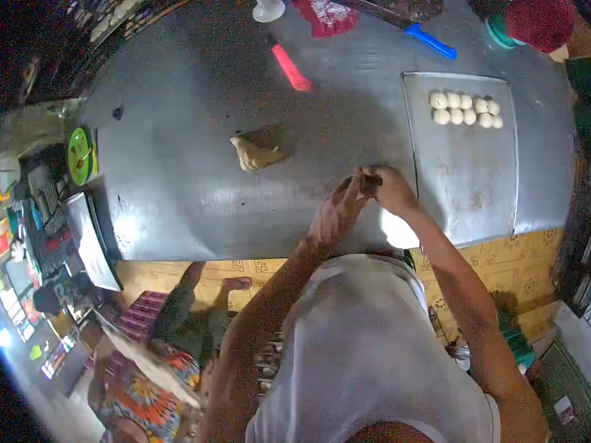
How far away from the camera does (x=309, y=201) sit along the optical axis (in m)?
0.514

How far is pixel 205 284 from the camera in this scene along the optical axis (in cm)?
168.4

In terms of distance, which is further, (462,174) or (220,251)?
(220,251)

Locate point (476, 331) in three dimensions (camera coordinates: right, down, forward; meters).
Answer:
(0.323, 0.207, 0.278)

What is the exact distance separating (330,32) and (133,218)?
79.2 cm

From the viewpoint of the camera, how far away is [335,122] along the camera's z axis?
0.445 m

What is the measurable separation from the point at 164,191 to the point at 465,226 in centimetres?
83.0

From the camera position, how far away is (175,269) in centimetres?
152.1

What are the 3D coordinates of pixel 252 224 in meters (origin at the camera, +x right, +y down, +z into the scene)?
(-0.107, 0.007, 0.565)

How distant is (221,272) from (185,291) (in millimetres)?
585

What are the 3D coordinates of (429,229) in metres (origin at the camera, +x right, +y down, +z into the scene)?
(0.235, 0.014, 0.349)

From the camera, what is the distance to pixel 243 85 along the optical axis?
443 mm

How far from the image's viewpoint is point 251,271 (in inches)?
60.32

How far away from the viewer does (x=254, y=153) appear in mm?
472

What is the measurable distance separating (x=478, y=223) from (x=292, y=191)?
0.488 meters

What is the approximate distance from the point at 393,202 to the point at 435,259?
0.429ft

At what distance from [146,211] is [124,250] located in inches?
9.96

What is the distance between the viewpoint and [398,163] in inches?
17.80

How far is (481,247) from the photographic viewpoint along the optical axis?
1215 mm
